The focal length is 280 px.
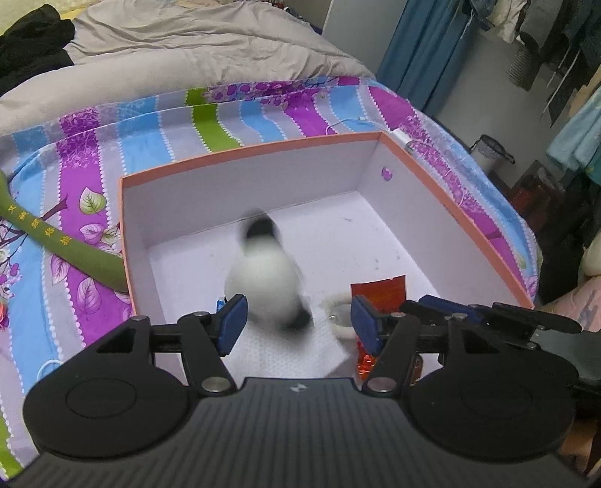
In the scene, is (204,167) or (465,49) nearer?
(204,167)

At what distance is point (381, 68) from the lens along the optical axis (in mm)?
1964

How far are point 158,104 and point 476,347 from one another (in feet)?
1.816

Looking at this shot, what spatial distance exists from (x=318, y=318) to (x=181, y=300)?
0.514 feet

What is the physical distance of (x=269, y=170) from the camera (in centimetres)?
32.3

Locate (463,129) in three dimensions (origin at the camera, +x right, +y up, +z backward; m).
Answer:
(1.287, 0.841, -1.836)

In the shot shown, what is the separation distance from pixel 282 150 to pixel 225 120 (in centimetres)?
24.7

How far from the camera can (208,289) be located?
30.4 cm

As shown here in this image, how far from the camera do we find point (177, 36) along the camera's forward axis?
23.15 inches

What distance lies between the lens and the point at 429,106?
73.69 inches

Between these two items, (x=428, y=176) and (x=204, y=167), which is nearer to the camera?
(x=204, y=167)

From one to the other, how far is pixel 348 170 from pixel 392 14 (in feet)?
6.707

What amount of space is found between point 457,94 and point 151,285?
7.612ft

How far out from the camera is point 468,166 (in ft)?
1.725

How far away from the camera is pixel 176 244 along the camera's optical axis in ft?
1.071

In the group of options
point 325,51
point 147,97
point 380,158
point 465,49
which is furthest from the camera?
point 465,49

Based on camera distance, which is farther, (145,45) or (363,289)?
(145,45)

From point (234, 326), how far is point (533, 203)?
5.427 ft

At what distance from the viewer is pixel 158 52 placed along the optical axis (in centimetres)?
45.0

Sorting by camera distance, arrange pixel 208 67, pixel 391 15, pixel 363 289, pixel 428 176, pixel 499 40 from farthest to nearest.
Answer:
pixel 391 15
pixel 499 40
pixel 208 67
pixel 428 176
pixel 363 289

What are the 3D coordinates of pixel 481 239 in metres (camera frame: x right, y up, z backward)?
(0.205, -0.003, -0.270)

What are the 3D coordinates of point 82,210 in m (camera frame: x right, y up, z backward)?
(-0.307, 0.037, -0.309)

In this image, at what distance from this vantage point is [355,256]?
37.0 centimetres
